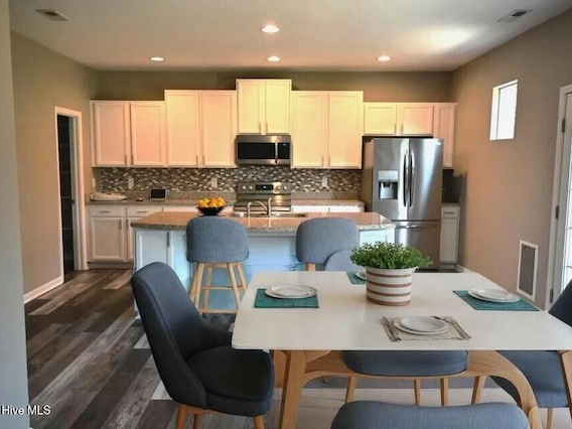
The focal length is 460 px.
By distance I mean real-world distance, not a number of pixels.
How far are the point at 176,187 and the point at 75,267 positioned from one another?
1.62 m

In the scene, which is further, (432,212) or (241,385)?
(432,212)

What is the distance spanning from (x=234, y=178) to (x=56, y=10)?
10.1 feet

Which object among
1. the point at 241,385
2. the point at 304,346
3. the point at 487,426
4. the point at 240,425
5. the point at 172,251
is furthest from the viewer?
the point at 172,251

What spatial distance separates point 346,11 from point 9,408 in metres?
3.41

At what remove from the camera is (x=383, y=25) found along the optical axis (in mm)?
4056

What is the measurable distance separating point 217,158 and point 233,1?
8.90 feet

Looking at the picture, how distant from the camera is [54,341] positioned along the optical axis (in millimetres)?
3440

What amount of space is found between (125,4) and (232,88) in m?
2.69

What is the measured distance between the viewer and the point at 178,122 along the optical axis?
5.86 metres

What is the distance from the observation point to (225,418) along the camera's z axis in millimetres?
2424

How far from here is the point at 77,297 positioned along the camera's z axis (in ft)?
15.0

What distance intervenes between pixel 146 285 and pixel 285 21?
9.77 feet

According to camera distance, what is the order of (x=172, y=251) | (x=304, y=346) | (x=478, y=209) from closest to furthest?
(x=304, y=346)
(x=172, y=251)
(x=478, y=209)

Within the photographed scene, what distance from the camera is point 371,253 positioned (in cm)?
180

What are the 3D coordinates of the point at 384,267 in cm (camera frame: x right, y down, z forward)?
(38, 20, 177)

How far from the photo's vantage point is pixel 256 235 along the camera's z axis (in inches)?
141

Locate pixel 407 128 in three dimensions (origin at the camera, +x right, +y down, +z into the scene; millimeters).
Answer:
(1539, -1092, 5877)

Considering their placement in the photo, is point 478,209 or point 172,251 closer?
point 172,251

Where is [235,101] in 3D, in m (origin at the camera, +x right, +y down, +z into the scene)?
(-0.64, -1.42, 5.81)

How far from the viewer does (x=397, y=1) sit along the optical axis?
3451 mm

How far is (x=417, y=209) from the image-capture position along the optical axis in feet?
17.7

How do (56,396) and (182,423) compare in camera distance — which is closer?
(182,423)
